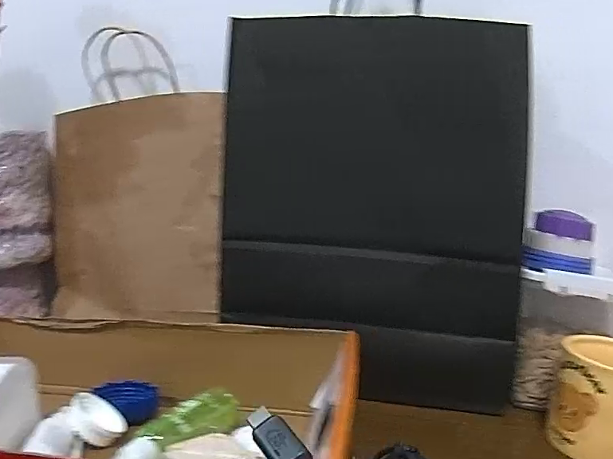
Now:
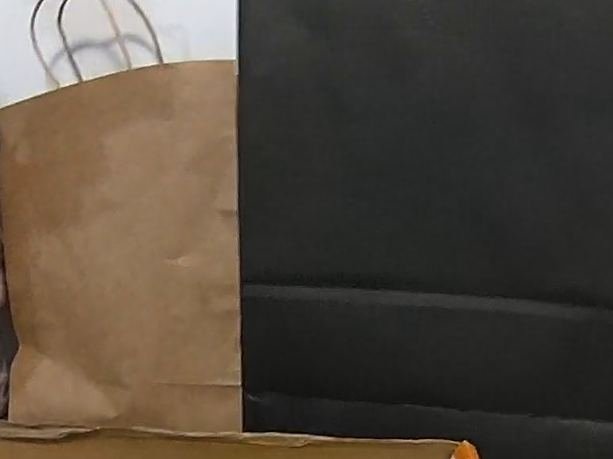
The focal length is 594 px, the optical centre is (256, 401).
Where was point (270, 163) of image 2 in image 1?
[242, 163]
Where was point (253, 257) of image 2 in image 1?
[229, 222]
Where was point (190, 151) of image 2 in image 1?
[193, 154]
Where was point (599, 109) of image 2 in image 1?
[453, 128]
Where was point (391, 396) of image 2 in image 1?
[314, 314]
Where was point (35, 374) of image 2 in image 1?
[72, 307]
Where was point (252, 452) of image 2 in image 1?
[221, 336]
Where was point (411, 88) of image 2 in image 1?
[331, 117]
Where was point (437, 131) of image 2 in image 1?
[346, 144]
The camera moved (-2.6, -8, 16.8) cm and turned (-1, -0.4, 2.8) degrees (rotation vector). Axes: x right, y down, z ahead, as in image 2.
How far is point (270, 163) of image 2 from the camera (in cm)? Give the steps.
In image 1: (242, 163)
Lens distortion: too large to triangulate
Estimated depth ≈ 29.4 cm
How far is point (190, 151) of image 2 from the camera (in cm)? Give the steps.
In image 1: (193, 154)
Lens distortion: too large to triangulate
Estimated depth ≈ 35.3 cm
